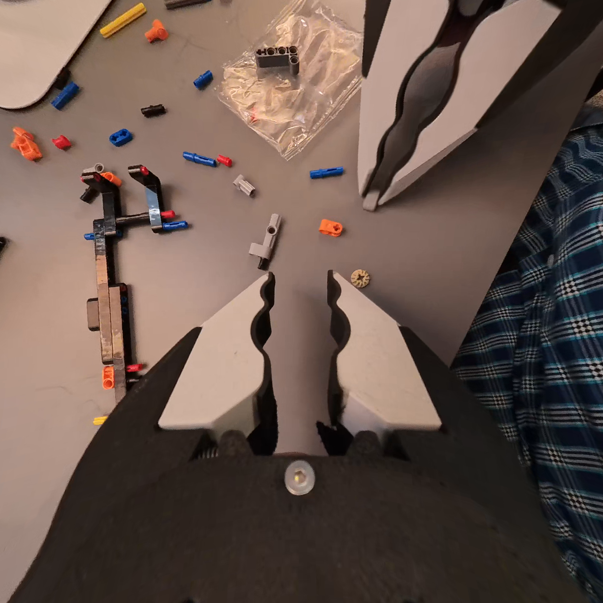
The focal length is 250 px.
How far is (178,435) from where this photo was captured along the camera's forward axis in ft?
0.197

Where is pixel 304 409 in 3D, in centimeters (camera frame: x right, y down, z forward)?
(0.2, 7.4, 17.3)

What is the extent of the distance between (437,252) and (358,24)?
7.35 inches

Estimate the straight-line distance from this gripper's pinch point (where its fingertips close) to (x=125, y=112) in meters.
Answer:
0.191

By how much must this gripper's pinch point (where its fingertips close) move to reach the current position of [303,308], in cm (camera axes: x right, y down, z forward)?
(0.1, 2.1, 2.7)

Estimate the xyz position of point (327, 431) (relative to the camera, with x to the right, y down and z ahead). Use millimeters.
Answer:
(18, 88, 171)

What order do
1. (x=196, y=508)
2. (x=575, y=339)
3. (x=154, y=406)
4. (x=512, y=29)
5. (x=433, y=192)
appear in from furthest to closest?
(x=433, y=192) > (x=575, y=339) > (x=512, y=29) > (x=154, y=406) > (x=196, y=508)

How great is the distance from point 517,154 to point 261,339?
0.747ft

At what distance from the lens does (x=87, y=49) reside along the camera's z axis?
0.197m

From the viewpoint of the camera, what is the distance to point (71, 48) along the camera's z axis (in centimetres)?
19.4

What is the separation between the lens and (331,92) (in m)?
0.191

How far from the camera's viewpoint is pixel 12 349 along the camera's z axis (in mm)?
179

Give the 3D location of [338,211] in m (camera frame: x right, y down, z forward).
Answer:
(0.027, -0.065, 0.184)

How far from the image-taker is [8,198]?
0.189 metres

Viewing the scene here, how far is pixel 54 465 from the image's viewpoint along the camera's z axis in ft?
0.566

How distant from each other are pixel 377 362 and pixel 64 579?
75 mm

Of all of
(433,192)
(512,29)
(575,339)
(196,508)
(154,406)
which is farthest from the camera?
(433,192)

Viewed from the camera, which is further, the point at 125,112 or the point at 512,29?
the point at 125,112

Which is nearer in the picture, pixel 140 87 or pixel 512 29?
pixel 512 29

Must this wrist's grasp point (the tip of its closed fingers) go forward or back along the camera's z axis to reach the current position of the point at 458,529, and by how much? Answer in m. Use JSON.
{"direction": "back", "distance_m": 0.109}

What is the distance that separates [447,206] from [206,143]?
0.183m

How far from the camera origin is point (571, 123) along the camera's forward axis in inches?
7.28

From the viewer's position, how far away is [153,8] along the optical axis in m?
0.199

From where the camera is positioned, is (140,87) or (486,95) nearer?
(486,95)

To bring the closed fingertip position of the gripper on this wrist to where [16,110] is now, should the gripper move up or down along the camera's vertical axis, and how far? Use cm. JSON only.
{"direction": "up", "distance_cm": 13.1}

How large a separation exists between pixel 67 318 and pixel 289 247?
0.166 m

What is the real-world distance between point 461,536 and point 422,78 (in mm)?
263
